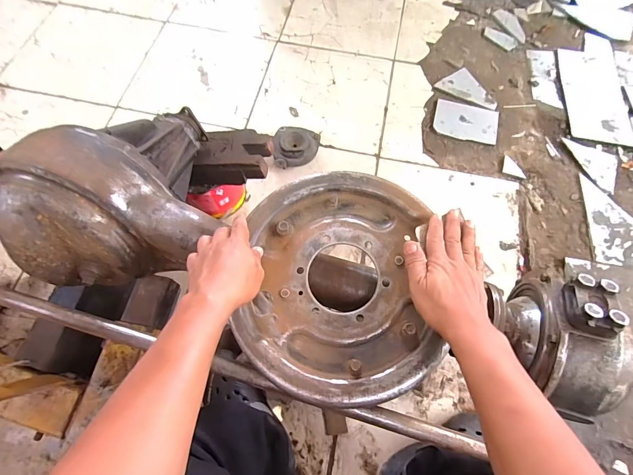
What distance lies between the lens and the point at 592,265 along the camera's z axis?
0.803 meters

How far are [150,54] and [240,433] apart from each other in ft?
3.502

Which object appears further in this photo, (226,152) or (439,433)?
(226,152)

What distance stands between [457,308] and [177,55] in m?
1.076

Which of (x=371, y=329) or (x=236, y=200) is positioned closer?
(x=371, y=329)

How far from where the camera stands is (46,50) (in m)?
0.955

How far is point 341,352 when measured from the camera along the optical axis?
40.4 centimetres

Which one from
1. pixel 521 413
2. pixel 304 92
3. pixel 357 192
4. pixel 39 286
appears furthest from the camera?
pixel 304 92

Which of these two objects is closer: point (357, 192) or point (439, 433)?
point (439, 433)

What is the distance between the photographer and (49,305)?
41.4 cm

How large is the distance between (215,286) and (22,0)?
4.214 ft

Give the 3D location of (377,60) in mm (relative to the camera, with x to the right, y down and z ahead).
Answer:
(195, -567, 1038)

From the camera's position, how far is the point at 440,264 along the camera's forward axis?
382 millimetres

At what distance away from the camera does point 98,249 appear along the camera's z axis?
0.440 metres

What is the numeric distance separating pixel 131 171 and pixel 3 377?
40.9 centimetres

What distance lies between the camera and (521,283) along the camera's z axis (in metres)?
0.510

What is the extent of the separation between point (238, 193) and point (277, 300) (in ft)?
1.559

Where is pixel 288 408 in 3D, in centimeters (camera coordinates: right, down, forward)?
(-5.9, 35.9, 68.2)

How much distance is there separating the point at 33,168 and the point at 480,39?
1255 mm

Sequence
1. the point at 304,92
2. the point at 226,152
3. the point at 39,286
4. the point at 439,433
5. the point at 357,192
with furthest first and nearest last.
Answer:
the point at 304,92 > the point at 39,286 > the point at 226,152 > the point at 357,192 > the point at 439,433

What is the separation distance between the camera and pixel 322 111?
967 millimetres

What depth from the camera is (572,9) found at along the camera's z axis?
1.122 metres

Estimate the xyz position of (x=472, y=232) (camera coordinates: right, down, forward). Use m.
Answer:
(0.203, -0.007, 0.424)
